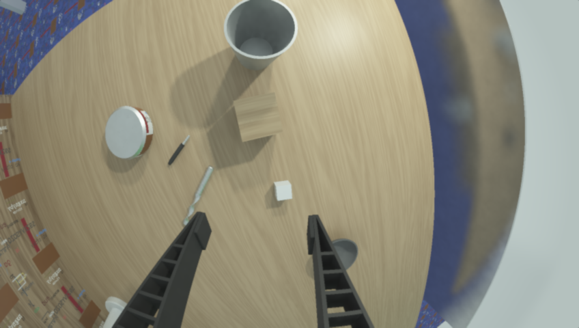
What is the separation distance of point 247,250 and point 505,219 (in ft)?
2.145

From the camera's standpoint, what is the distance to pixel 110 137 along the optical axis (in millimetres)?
237

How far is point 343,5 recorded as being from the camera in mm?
305

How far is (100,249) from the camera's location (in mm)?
292

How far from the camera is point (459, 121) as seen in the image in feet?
1.382

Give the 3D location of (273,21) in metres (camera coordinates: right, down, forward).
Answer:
(-0.022, -0.193, 0.234)

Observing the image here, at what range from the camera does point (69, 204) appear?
0.258 metres

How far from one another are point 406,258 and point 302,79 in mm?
527

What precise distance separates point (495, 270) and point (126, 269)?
99.9 cm

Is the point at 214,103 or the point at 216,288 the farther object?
the point at 216,288

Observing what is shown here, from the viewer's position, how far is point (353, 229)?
0.402 metres

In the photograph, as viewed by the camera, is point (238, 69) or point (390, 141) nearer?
point (238, 69)

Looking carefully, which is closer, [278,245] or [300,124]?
[300,124]

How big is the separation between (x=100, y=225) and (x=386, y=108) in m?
0.629

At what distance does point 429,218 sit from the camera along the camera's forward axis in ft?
1.506

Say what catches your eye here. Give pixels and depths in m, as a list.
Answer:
- cube (258,116): 0.264 m
- plug (177,151): 0.294 m
- cup (259,31): 0.269 m
- block (283,190): 0.326 m
- can (128,132): 0.245 m

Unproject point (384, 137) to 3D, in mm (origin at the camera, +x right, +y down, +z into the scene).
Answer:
(187, -53, 375)

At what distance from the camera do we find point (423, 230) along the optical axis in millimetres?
463
